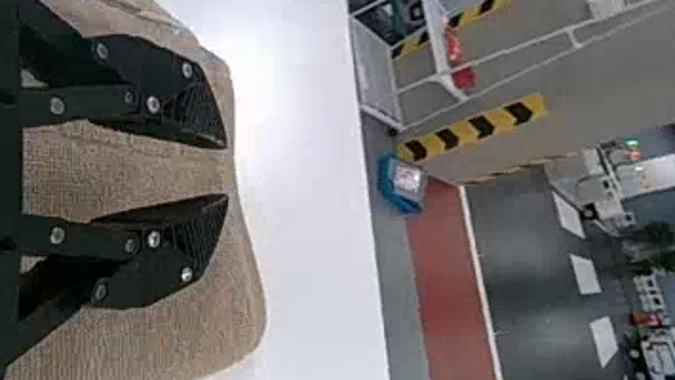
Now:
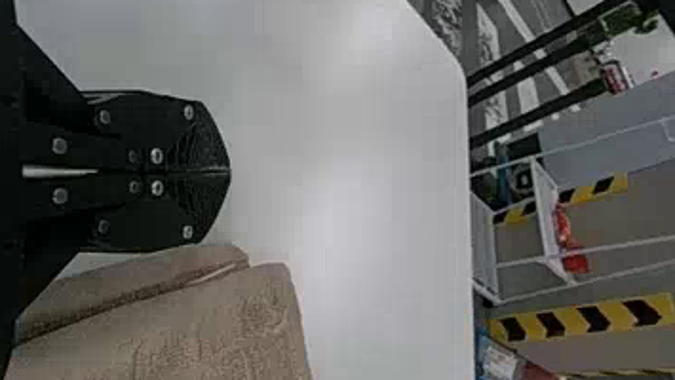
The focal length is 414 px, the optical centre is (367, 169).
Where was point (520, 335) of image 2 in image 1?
[422, 153]
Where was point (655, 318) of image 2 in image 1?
[528, 114]
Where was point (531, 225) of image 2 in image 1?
[425, 50]
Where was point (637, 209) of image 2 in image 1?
[516, 23]
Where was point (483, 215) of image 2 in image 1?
[379, 50]
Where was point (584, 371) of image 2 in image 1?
[478, 177]
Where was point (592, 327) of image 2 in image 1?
[480, 134]
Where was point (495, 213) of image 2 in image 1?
[392, 48]
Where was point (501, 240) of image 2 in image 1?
[399, 70]
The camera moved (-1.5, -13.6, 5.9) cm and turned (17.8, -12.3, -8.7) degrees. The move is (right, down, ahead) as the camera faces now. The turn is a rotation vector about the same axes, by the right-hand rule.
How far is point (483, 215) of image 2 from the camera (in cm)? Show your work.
In image 1: (379, 50)
Lens distortion: small
Corrected for the turn = (379, 50) rotated by (-17.8, 12.3, 8.7) degrees = (476, 190)
Parallax in y = 190 - 215 = -25 px
Pixels from centre = 190 - 169 = 21 px
Depth = (focal length * move down - pixels from centre * move ahead) / parallax = (414 * (-13.6) - 21 * 5.9) / (-25) = (-5630.4 - 123.9) / (-25) = -5754.3 / (-25) = 230.2 cm
